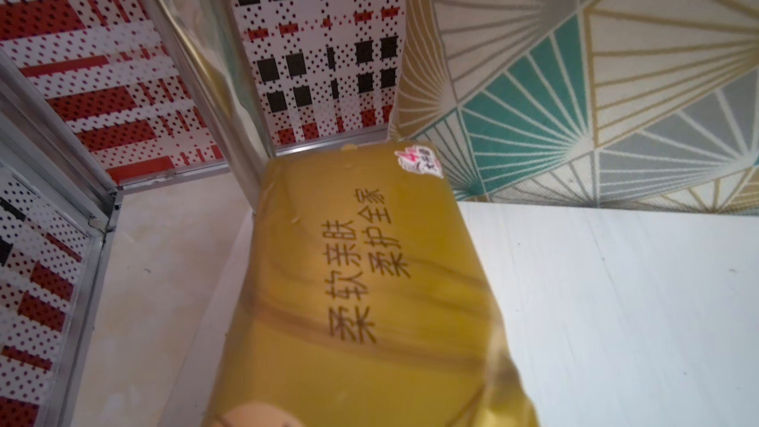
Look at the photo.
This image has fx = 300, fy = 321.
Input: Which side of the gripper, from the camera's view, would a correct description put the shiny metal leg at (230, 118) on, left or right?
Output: left
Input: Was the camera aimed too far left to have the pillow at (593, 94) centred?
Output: yes
